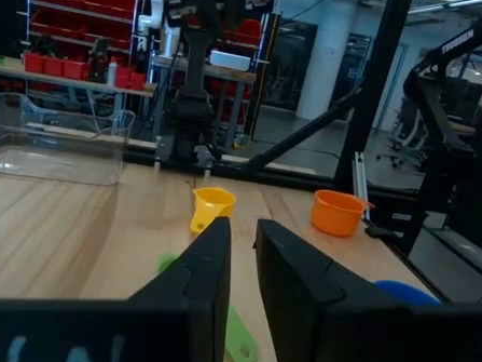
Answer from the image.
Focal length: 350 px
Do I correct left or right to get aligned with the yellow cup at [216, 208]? Left.
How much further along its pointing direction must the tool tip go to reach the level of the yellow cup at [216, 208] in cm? 38.6 centimeters.
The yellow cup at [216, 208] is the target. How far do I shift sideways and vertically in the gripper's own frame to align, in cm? Left: 1.2 centimeters / down: 17.1 centimeters.
